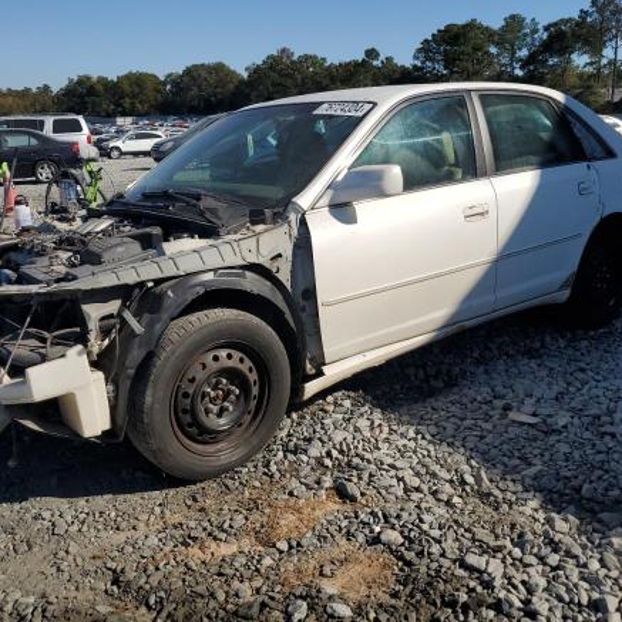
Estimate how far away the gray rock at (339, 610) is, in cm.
230.5
